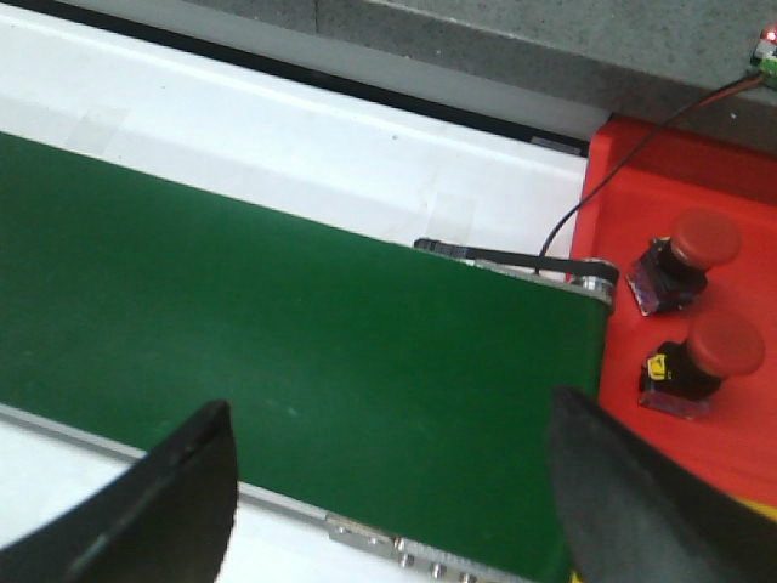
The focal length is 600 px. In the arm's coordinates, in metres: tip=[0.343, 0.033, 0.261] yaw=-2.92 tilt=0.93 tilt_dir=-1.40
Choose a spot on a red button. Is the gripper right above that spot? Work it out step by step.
Red button: pixel (726, 346)
Going straight down, the gripper lands at: (375, 564)
Error right in the image ≈ 0.178 m
Error up in the image ≈ 0.096 m
Image right, in the arm's axes = (cos(yaw), sin(yaw)) = (cos(-2.92), sin(-2.92)) = (-0.976, -0.220)
Image up, in the arm's axes = (-sin(yaw), cos(yaw)) = (0.220, -0.976)
Move = error right × image right + error up × image up = 0.178 × (-0.976, -0.220) + 0.096 × (0.220, -0.976) = (-0.153, -0.133) m
Goal = tip + move = (0.343, 0.033) + (-0.153, -0.133) = (0.190, -0.100) m
Length of the move = √((-0.153)² + (-0.133)²) = 0.203 m
Lined up (within 0.02 m)? 0.203 ≥ 0.02, so no
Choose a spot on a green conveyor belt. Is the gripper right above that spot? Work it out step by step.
Green conveyor belt: pixel (386, 373)
Going straight down, the gripper lands at: (375, 564)
Error right in the image ≈ 0.006 m
Error up in the image ≈ 0.085 m
Image right, in the arm's axes = (cos(yaw), sin(yaw)) = (cos(-2.92), sin(-2.92)) = (-0.976, -0.220)
Image up, in the arm's axes = (-sin(yaw), cos(yaw)) = (0.220, -0.976)
Move = error right × image right + error up × image up = 0.006 × (-0.976, -0.220) + 0.085 × (0.220, -0.976) = (0.013, -0.084) m
Goal = tip + move = (0.343, 0.033) + (0.013, -0.084) = (0.356, -0.051) m
Length of the move = √(0.013² + (-0.084)²) = 0.085 m
Lined up (within 0.02 m)? 0.085 ≥ 0.02, so no
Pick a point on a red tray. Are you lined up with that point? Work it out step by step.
Red tray: pixel (686, 170)
Going straight down, the gripper lands at: (375, 564)
Error right in the image ≈ 0.231 m
Error up in the image ≈ 0.267 m
Image right, in the arm's axes = (cos(yaw), sin(yaw)) = (cos(-2.92), sin(-2.92)) = (-0.976, -0.220)
Image up, in the arm's axes = (-sin(yaw), cos(yaw)) = (0.220, -0.976)
Move = error right × image right + error up × image up = 0.231 × (-0.976, -0.220) + 0.267 × (0.220, -0.976) = (-0.167, -0.311) m
Goal = tip + move = (0.343, 0.033) + (-0.167, -0.311) = (0.176, -0.278) m
Length of the move = √((-0.167)² + (-0.311)²) = 0.353 m
Lined up (within 0.02 m)? 0.353 ≥ 0.02, so no
